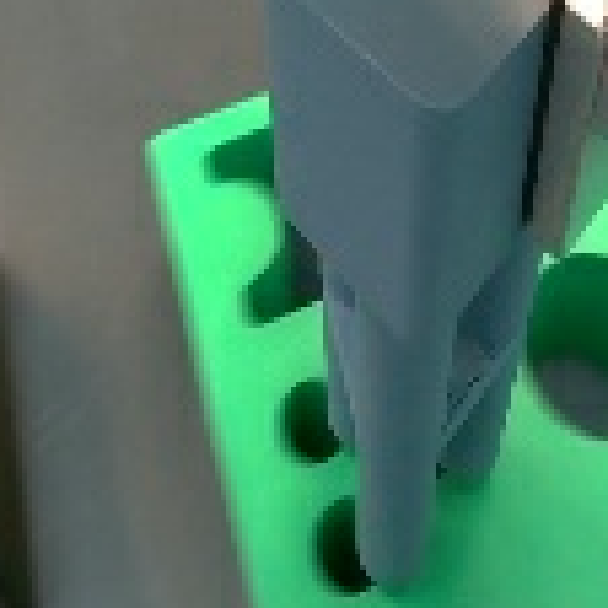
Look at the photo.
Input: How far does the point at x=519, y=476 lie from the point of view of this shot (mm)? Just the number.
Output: 245
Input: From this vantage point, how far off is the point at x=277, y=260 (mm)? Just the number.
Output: 289
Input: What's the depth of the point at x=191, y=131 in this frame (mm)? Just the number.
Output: 313
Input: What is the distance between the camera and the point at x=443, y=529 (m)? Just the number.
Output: 0.240
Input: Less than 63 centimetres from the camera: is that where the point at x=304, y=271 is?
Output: Yes
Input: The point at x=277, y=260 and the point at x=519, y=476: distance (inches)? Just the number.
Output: 3.8
